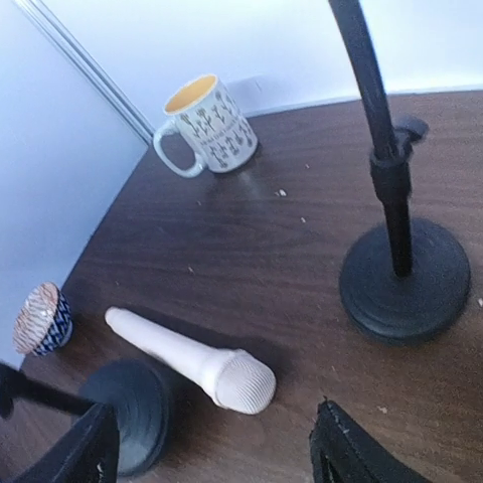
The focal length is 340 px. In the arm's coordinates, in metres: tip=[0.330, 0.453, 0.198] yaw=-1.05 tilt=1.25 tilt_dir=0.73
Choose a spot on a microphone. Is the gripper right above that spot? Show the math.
Microphone: pixel (239, 382)
Where the gripper would land: (347, 456)
Offset right in the picture ≈ -0.061 m
Offset up in the picture ≈ 0.066 m
Picture right, in the arm's axes = (cos(yaw), sin(yaw)) = (cos(-1.05), sin(-1.05)) = (0.498, -0.867)
Picture up, in the arm's axes = (-sin(yaw), cos(yaw)) = (0.867, 0.498)
Move = offset right × picture right + offset up × picture up = -0.061 × (0.498, -0.867) + 0.066 × (0.867, 0.498) = (0.027, 0.086) m
Goal = tip + move = (0.330, 0.453) + (0.027, 0.086) = (0.357, 0.539) m
Length of the move = √(0.027² + 0.086²) = 0.090 m
Lined up (within 0.02 m)? 0.090 ≥ 0.02, so no
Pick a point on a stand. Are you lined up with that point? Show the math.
Stand: pixel (406, 272)
Where the gripper would land: (347, 456)
Offset right in the picture ≈ 0.082 m
Offset up in the picture ≈ 0.117 m
Picture right, in the arm's axes = (cos(yaw), sin(yaw)) = (cos(-1.05), sin(-1.05)) = (0.498, -0.867)
Picture up, in the arm's axes = (-sin(yaw), cos(yaw)) = (0.867, 0.498)
Move = offset right × picture right + offset up × picture up = 0.082 × (0.498, -0.867) + 0.117 × (0.867, 0.498) = (0.142, -0.013) m
Goal = tip + move = (0.330, 0.453) + (0.142, -0.013) = (0.472, 0.440) m
Length of the move = √(0.142² + (-0.013)²) = 0.143 m
Lined up (within 0.02 m)? 0.143 ≥ 0.02, so no
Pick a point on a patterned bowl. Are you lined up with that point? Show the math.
Patterned bowl: pixel (52, 334)
Where the gripper would land: (347, 456)
Offset right in the picture ≈ -0.326 m
Offset up in the picture ≈ 0.172 m
Picture right, in the arm's axes = (cos(yaw), sin(yaw)) = (cos(-1.05), sin(-1.05)) = (0.498, -0.867)
Picture up, in the arm's axes = (-sin(yaw), cos(yaw)) = (0.867, 0.498)
Move = offset right × picture right + offset up × picture up = -0.326 × (0.498, -0.867) + 0.172 × (0.867, 0.498) = (-0.013, 0.368) m
Goal = tip + move = (0.330, 0.453) + (-0.013, 0.368) = (0.317, 0.821) m
Length of the move = √((-0.013)² + 0.368²) = 0.368 m
Lined up (within 0.02 m)? 0.368 ≥ 0.02, so no
